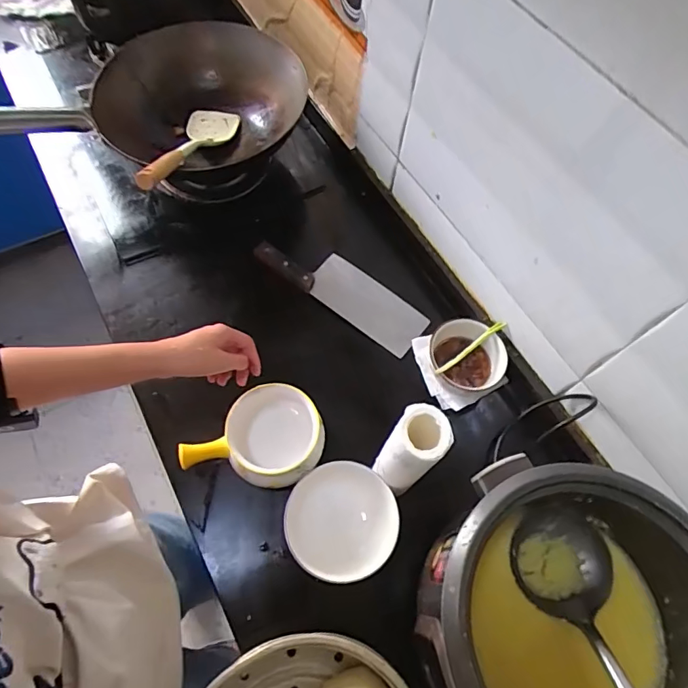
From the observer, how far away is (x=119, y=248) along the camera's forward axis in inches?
33.62

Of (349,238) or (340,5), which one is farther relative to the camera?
(349,238)

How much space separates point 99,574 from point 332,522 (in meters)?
0.27

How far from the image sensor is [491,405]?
2.444ft

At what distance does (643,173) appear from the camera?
485mm

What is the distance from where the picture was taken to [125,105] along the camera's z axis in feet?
2.87

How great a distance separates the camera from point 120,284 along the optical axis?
2.581ft

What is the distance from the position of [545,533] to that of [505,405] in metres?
0.23

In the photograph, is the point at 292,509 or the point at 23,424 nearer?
the point at 23,424

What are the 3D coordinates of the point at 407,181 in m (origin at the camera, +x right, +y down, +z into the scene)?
(0.107, -0.273, 0.794)

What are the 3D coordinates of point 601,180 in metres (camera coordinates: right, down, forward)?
(0.280, -0.178, 0.516)

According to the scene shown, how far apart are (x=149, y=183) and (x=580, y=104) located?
51.5 centimetres

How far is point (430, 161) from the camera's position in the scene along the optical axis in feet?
2.28

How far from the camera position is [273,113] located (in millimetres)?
872

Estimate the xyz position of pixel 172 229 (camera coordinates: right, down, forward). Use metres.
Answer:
(-0.310, -0.207, 0.858)

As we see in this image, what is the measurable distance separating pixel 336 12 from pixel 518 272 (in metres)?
0.49

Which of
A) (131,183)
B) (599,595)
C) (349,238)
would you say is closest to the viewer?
(599,595)

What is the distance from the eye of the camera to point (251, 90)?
90.8 centimetres

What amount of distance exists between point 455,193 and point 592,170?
0.20 m

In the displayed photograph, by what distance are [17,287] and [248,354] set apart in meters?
1.66

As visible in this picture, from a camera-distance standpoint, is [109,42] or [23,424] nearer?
[23,424]

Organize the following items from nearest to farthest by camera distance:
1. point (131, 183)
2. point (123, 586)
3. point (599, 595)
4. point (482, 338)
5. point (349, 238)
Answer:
point (123, 586) < point (599, 595) < point (482, 338) < point (131, 183) < point (349, 238)

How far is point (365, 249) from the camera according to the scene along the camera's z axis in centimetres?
109.6
